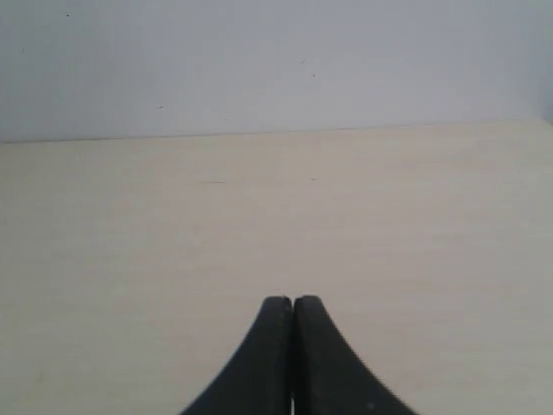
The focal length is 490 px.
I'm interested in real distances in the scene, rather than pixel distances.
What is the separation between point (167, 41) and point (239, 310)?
37.7 centimetres

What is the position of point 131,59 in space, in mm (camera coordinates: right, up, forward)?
(-183, 188, 624)

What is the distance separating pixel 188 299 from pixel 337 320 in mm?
122

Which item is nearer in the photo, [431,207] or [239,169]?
[431,207]

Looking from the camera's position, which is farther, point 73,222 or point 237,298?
point 73,222

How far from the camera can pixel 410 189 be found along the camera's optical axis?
54.9cm

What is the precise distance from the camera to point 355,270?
433mm

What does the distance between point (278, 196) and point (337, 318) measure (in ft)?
0.624

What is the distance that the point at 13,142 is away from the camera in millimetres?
680

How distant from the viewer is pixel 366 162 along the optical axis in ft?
1.988

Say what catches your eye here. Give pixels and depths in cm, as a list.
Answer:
- plain wall [270,58]: 63.2 cm

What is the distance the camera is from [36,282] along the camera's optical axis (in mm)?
427

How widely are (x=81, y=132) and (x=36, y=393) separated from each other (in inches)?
16.78

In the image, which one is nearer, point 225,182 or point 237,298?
point 237,298

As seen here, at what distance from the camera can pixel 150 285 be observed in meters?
0.421

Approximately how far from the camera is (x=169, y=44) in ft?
2.020

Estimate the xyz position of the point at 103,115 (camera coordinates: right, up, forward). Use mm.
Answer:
(-232, 123, 666)

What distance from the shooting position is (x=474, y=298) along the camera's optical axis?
0.401 meters
